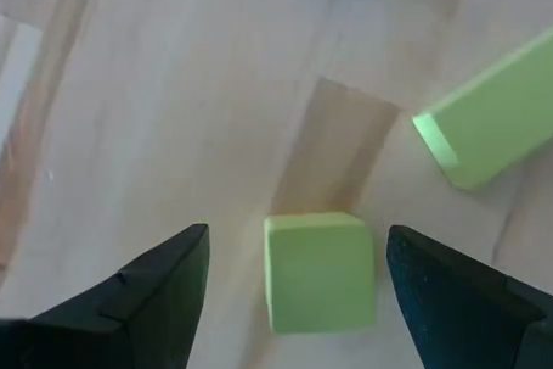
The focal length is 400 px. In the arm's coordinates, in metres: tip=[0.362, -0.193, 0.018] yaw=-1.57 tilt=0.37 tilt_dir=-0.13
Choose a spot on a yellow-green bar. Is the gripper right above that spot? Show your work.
Yellow-green bar: at (517, 102)
Where the gripper would land: (306, 245)
Error right in the image ~ 0.069 m
Error up in the image ~ 0.044 m
Image right, in the arm's axes = (cos(yaw), sin(yaw)) = (cos(-1.57), sin(-1.57)) = (0.001, -1.000)
Image up, in the arm's axes = (-sin(yaw), cos(yaw)) = (1.000, 0.001)
Move = error right * image right + error up * image up = 0.069 * (0.001, -1.000) + 0.044 * (1.000, 0.001) = (0.044, -0.069) m
Target = tip + move = (0.362, -0.193) + (0.044, -0.069) = (0.406, -0.262) m
Length of the move = sqrt(0.044**2 + (-0.069)**2) = 0.082 m
Lined up (within 0.02 m)? 0.082 >= 0.02, so no
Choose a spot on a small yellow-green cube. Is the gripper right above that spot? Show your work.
Small yellow-green cube: at (319, 273)
Where the gripper would land: (306, 245)
Error right in the image ~ 0.003 m
Error up in the image ~ -0.007 m
Image right, in the arm's axes = (cos(yaw), sin(yaw)) = (cos(-1.57), sin(-1.57)) = (0.001, -1.000)
Image up, in the arm's axes = (-sin(yaw), cos(yaw)) = (1.000, 0.001)
Move = error right * image right + error up * image up = 0.003 * (0.001, -1.000) + (-0.007) * (1.000, 0.001) = (-0.007, -0.003) m
Target = tip + move = (0.362, -0.193) + (-0.007, -0.003) = (0.355, -0.196) m
Length of the move = sqrt((-0.007)**2 + (-0.003)**2) = 0.008 m
Lined up (within 0.02 m)? 0.008 < 0.02, so yes
